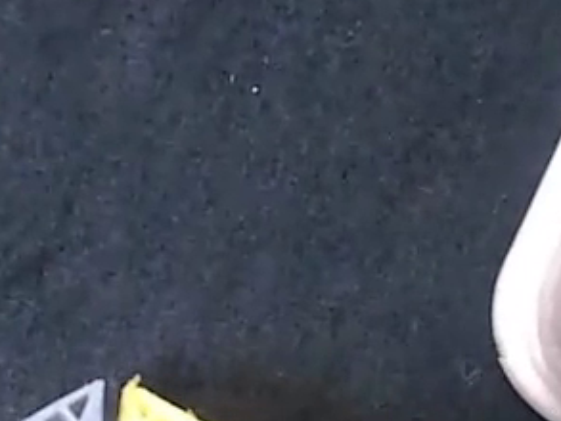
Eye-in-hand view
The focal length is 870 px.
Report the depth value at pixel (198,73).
145 millimeters

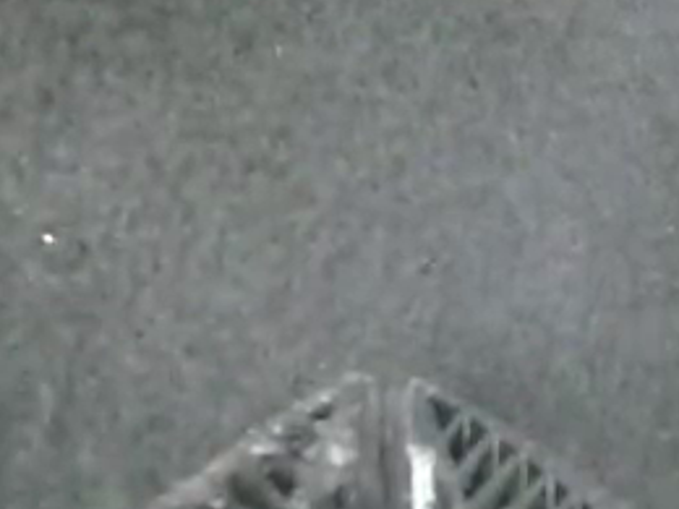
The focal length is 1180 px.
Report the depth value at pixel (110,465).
144 millimeters

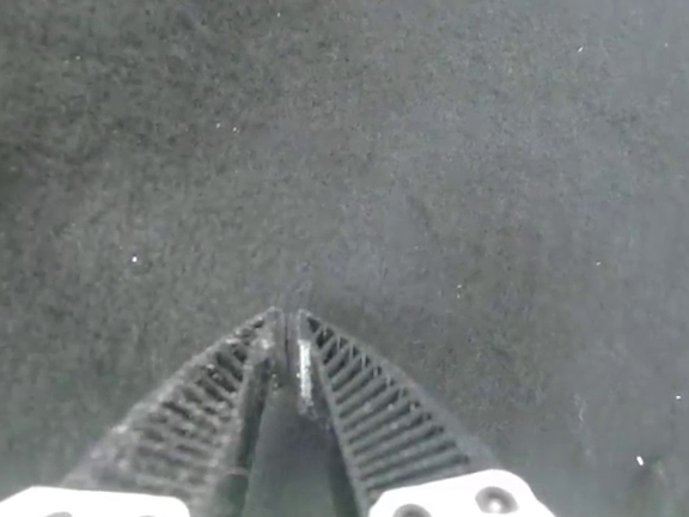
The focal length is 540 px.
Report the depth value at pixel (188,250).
156 millimeters

